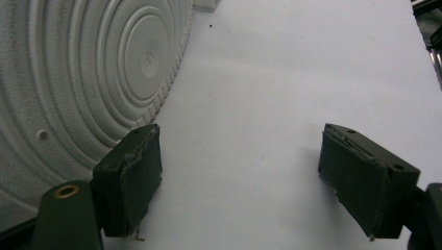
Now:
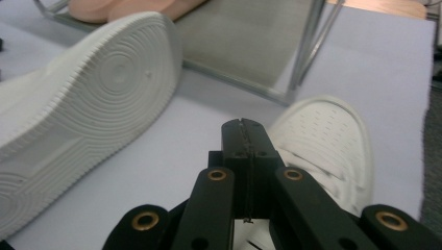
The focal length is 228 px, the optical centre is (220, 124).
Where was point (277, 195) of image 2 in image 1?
on the gripper
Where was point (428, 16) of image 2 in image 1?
out of view
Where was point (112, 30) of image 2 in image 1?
out of view
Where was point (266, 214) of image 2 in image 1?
on the gripper
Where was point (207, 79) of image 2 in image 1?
out of view
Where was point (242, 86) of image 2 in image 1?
out of view
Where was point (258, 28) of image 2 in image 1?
out of view
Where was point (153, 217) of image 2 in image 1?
on the gripper
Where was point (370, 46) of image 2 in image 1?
out of view
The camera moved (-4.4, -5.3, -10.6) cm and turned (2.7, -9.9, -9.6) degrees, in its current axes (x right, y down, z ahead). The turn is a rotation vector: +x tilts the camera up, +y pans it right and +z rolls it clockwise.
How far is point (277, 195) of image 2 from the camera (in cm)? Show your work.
In image 1: it moves with the camera, so can't triangulate
Depth by eye ~ 6.9 cm
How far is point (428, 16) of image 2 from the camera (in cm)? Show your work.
In image 1: out of view, so can't triangulate
Depth by eye ~ 37.0 cm
